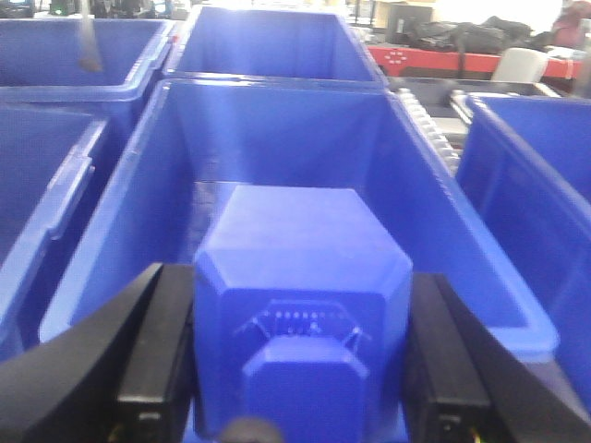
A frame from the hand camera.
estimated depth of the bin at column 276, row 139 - 70 centimetres.
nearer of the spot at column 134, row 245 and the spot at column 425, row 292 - The spot at column 425, row 292.
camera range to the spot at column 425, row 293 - 10 centimetres.
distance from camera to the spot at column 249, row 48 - 106 centimetres.
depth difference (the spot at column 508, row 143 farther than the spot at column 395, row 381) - 48 centimetres.
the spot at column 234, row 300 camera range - 8 centimetres.
